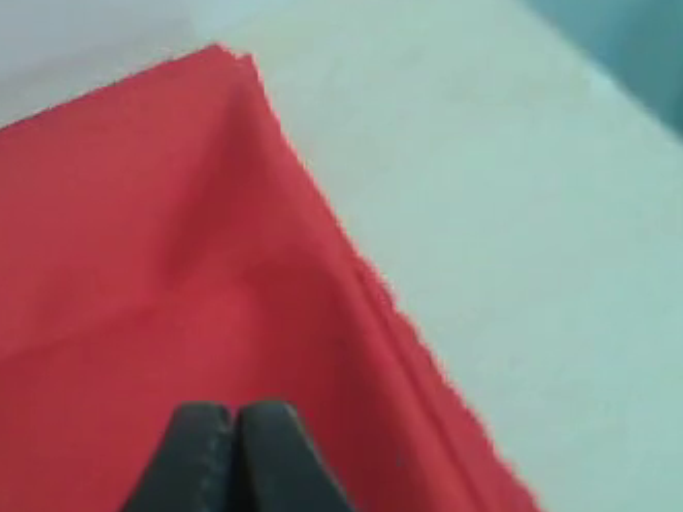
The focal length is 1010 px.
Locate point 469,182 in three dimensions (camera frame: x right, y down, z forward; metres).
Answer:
(0.063, -0.036, 0.510)

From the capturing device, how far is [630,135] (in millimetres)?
528

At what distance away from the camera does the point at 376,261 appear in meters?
0.480

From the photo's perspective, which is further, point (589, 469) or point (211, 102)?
point (211, 102)

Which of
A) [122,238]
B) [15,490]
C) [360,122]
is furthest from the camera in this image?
[360,122]

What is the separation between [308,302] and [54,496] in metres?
0.132

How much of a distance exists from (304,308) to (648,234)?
6.53 inches

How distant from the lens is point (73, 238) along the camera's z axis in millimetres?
473

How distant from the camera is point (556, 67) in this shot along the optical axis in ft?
1.837

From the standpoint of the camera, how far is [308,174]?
49.3cm

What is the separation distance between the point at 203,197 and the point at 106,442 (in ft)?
0.429

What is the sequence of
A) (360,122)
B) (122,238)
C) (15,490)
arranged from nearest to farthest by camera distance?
(15,490) → (122,238) → (360,122)

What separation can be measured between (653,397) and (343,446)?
130mm

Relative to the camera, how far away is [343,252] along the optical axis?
459mm

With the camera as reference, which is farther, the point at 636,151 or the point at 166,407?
the point at 636,151

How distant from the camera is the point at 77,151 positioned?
1.638 ft

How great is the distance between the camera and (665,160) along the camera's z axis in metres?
0.517

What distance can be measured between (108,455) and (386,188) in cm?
19.0

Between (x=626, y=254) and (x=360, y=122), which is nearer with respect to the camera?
(x=626, y=254)

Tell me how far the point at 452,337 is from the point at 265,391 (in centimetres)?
8.7

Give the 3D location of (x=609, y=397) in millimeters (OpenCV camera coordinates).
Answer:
(108, 57, 438)

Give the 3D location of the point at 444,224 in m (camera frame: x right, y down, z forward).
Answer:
(0.049, -0.016, 0.494)

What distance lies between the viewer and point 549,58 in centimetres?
56.3
